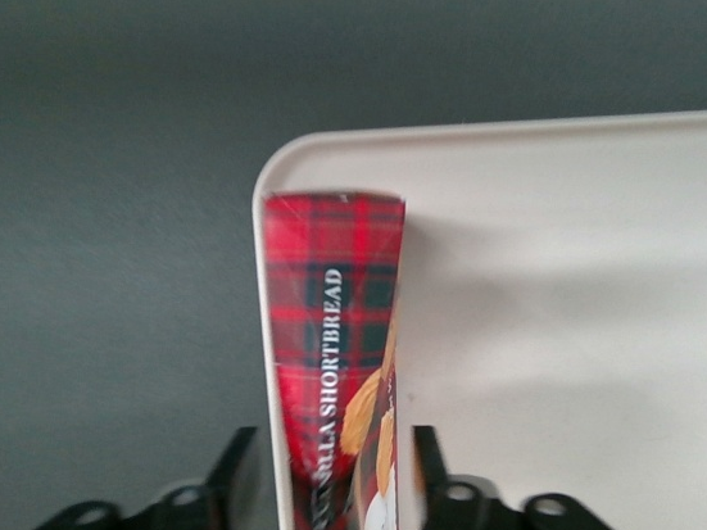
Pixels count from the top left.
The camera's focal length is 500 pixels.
How far is the spot at pixel (347, 408) from the tray at (569, 307)? Answer in a sentence. Answer: From the spot at pixel (347, 408) to the tray at (569, 307) it is 15.3 centimeters.
Estimate, in the real 3D scene, the distance from the red cookie box at (335, 395) to the spot at pixel (238, 340). Answer in a sentence. Answer: The distance separating the red cookie box at (335, 395) and the spot at pixel (238, 340) is roughly 12.1 centimeters.
If I'm looking through this camera, how far away is the red cookie box at (335, 395)? Answer in a sentence. Answer: The z-distance from the camera to the red cookie box at (335, 395) is 13.5 centimeters.
i need the depth for the spot at pixel (273, 140)
Answer in a sentence. Answer: Relative to the camera, the spot at pixel (273, 140) sits at a depth of 24.3 centimeters.
Give the depth of the tray at (569, 307) relative to the camera. Answer in a sentence. Answer: The camera depth at the tray at (569, 307) is 24.2 centimeters.
If I'm looking through this camera, how far away is the spot at pixel (304, 383)? Answer in a sentence. Answer: The camera's distance to the spot at pixel (304, 383) comes out to 13.6 centimeters.
What's the camera's distance to the spot at pixel (26, 176)? Answer in a sentence. Answer: The camera sees the spot at pixel (26, 176) at a depth of 24.3 centimeters.
